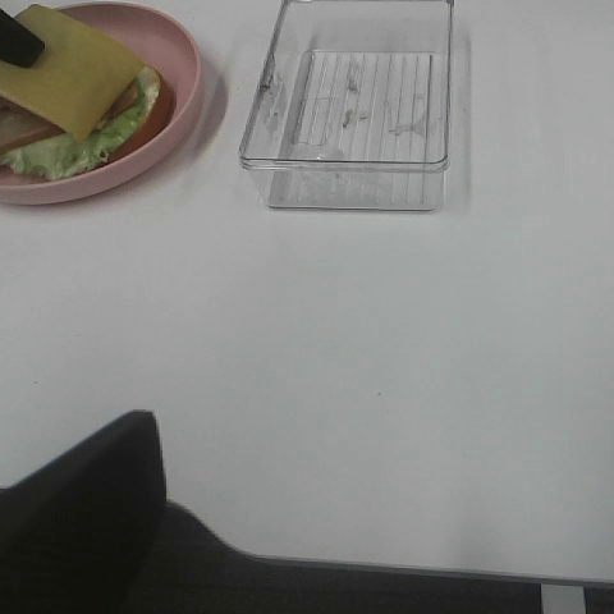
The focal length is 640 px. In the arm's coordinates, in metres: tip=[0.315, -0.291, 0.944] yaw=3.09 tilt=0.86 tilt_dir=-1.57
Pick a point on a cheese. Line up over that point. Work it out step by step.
Cheese: at (85, 69)
Where the gripper would land: (412, 558)
Gap right in the image ≈ -0.221 m
Gap up in the image ≈ 0.313 m
Image right, in the arm's axes = (cos(yaw), sin(yaw)) = (cos(3.09), sin(3.09)) = (-0.999, 0.052)
Image up, in the arm's axes = (-sin(yaw), cos(yaw)) = (-0.052, -0.999)
Move = gap right × image right + gap up × image up = -0.221 × (-0.999, 0.052) + 0.313 × (-0.052, -0.999) = (0.205, -0.324) m
New position = tip + move = (0.315, -0.291) + (0.205, -0.324) = (0.520, -0.615) m
Length of the move = √(0.205² + (-0.324)²) = 0.383 m
Lined up already (within 0.02 m)? 0.383 ≥ 0.02, so no
